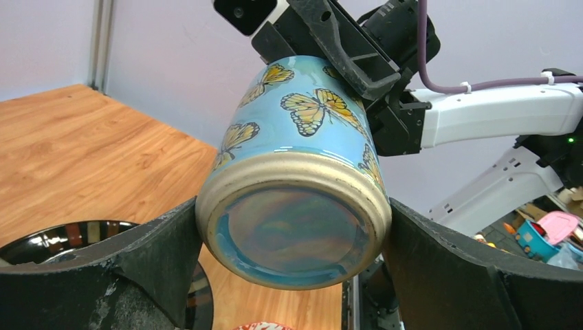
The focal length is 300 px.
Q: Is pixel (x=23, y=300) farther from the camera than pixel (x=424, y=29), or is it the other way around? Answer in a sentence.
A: As for pixel (x=23, y=300) and pixel (x=424, y=29), the farther away is pixel (x=424, y=29).
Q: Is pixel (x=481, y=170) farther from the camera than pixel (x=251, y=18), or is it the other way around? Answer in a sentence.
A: As for pixel (x=481, y=170) and pixel (x=251, y=18), the farther away is pixel (x=481, y=170).
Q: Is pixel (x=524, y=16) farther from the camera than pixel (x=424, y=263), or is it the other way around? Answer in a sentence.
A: As for pixel (x=524, y=16) and pixel (x=424, y=263), the farther away is pixel (x=524, y=16).
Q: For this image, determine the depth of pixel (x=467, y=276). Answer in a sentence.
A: The distance from the camera to pixel (x=467, y=276) comes out to 0.074 meters.
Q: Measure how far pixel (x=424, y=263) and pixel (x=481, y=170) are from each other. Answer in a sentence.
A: The distance of pixel (x=424, y=263) from pixel (x=481, y=170) is about 0.746 meters.
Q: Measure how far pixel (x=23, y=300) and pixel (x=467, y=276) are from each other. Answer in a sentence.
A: distance from pixel (x=23, y=300) to pixel (x=467, y=276) is roughly 0.093 meters
